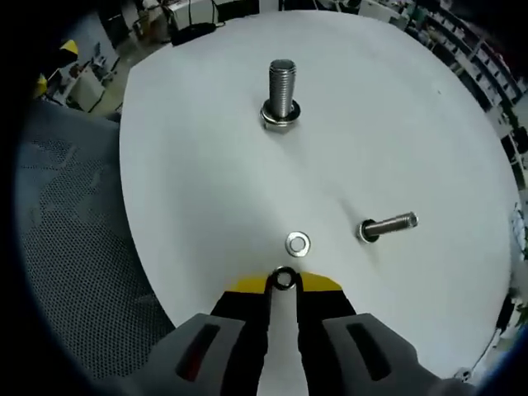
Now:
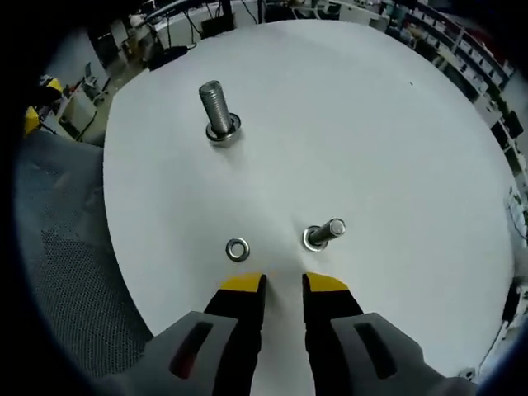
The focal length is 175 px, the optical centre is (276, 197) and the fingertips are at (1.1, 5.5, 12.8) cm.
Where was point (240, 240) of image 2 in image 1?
[301, 235]
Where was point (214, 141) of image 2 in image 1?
[272, 125]
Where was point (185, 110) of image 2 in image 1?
[219, 90]
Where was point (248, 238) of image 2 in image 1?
[308, 231]
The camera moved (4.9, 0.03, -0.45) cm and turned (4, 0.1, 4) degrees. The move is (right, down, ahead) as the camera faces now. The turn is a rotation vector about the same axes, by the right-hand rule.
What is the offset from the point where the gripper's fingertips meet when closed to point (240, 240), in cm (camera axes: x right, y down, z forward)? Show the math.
Same point in image 1: (301, 235)
Lens distortion: small
With the camera's turn undone = (301, 235) rotated by (-4, -0.1, -4) degrees = (304, 246)
Disparity in x = 304 - 240 = 64 px
Pixels from centre = 304 - 276 = 28 px
Depth = (focal length * move right - pixels from centre * move ahead) / disparity = (175 * 4.9 - 28 * (-0.45)) / 64 = (857.5 - (-12.6)) / 64 = 870.1 / 64 = 13.6 cm
Right of the camera ~ -2.9 cm
Down from the camera ~ 3.5 cm
Offset = (right, down, depth) - fingertips = (-2.9, 3.5, 13.6) - (1.1, 5.5, 12.8) = (-4.0, -2.0, 0.8) cm
Between the fingers? no
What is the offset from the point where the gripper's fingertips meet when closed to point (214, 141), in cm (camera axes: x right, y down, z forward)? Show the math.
Same point in image 1: (272, 125)
Lens distortion: too large to triangulate
Depth by eye ~ 15.6 cm
Right of the camera ~ -5.9 cm
Down from the camera ~ -5.5 cm
Offset = (right, down, depth) - fingertips = (-5.9, -5.5, 15.6) - (1.1, 5.5, 12.8) = (-7.0, -11.0, 2.8) cm
Between the fingers? no
